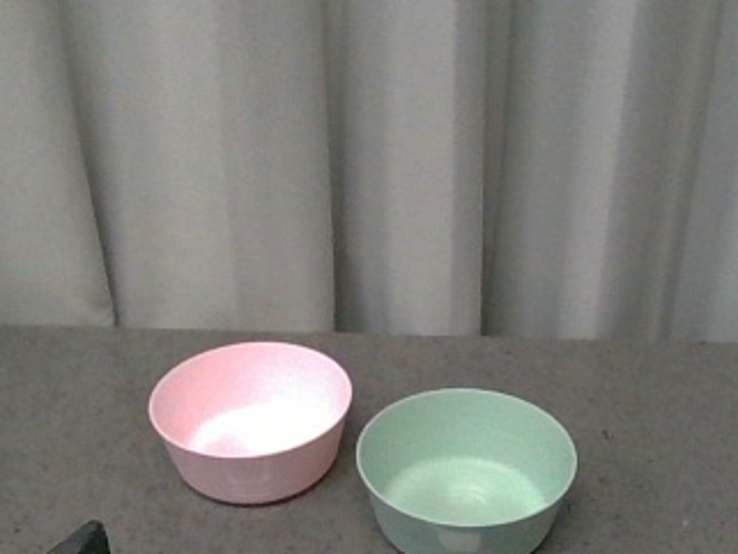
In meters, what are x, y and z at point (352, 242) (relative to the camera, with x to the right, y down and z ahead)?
(-0.012, -0.025, 0.690)

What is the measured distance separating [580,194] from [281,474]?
0.304 meters

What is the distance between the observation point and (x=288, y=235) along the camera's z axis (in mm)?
665

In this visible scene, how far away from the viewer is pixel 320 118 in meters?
0.640

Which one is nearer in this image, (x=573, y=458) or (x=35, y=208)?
(x=573, y=458)

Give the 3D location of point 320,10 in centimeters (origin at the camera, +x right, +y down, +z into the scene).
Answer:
(-3.1, -17.3, 61.2)

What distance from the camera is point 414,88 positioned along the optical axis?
2.017 ft

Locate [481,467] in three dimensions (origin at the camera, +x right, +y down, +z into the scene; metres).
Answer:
(0.067, 0.113, 0.534)

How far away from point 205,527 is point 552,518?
191 mm

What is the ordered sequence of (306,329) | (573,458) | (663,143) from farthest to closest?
1. (306,329)
2. (663,143)
3. (573,458)

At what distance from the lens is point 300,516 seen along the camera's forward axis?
511 mm

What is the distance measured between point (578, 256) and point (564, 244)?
0.014m

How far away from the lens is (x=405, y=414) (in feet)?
1.735

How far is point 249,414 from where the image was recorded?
59.6cm

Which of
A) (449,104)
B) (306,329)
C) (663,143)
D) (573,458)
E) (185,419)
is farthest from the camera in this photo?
(306,329)

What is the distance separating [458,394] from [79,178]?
12.60 inches

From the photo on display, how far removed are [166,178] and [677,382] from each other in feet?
1.269

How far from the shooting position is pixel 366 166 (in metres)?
0.658

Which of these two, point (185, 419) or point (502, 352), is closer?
point (185, 419)

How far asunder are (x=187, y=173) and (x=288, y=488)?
0.250 m

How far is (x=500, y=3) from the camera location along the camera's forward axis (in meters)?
0.610

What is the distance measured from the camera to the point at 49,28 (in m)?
0.614

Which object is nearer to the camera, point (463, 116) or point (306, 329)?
point (463, 116)
